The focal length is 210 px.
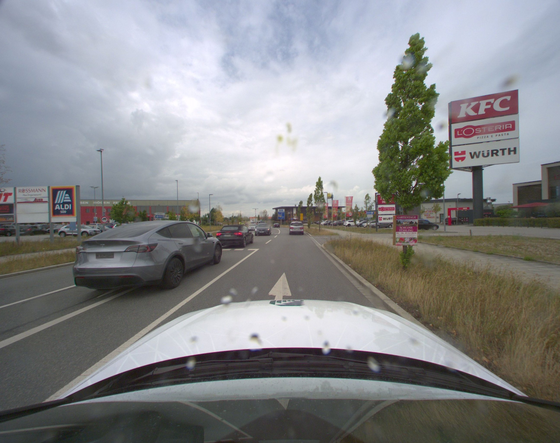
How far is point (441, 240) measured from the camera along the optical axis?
13.0m

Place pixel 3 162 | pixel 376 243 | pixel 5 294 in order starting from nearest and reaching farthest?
pixel 5 294, pixel 376 243, pixel 3 162

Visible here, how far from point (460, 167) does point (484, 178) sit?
4349 mm

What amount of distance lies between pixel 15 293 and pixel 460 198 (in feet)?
219

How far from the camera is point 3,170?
12.4 meters

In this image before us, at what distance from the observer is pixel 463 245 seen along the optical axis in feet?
34.3

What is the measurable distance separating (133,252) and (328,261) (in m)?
6.16

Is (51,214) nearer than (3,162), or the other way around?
(3,162)

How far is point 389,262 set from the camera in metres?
6.80

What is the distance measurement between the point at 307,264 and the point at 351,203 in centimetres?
3648

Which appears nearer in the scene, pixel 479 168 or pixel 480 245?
pixel 480 245

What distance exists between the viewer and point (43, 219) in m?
16.3

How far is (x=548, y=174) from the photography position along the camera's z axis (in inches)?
1339

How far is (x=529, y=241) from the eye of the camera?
41.6ft

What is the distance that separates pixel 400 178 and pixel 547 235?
20.0 metres

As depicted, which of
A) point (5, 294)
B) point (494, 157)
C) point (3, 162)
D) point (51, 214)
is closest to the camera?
point (5, 294)

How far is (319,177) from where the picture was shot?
26802 mm

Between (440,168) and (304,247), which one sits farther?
(304,247)

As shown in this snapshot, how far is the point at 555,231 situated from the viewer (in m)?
19.9

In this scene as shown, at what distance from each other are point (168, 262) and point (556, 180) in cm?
5455

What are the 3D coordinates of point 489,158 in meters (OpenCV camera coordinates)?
(30.89, -9.24, 31.54)

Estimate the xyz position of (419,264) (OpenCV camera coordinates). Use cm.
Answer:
(424, 135, 655)

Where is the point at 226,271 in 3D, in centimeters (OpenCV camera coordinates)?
(-179, 157, 655)
